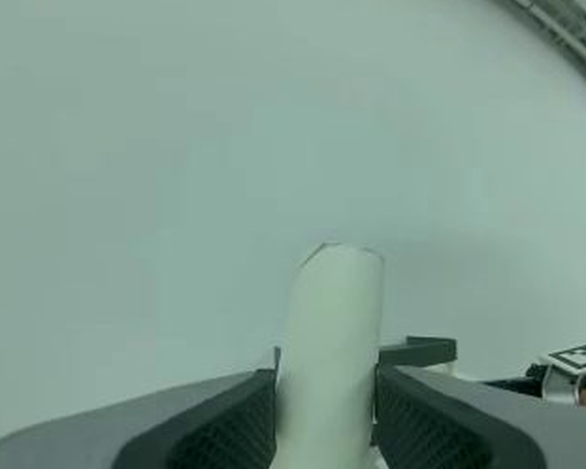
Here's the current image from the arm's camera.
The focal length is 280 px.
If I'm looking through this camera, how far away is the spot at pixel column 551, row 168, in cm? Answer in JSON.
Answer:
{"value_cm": 59.1}
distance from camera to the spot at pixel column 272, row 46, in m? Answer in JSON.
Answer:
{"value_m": 0.402}
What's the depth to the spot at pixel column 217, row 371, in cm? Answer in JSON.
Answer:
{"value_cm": 26.7}
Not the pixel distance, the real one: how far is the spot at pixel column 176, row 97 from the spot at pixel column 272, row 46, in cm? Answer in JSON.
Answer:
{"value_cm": 18.3}
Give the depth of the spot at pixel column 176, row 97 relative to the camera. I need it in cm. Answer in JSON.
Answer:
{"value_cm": 33.2}
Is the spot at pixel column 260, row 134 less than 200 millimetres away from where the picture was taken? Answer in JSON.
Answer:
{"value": false}
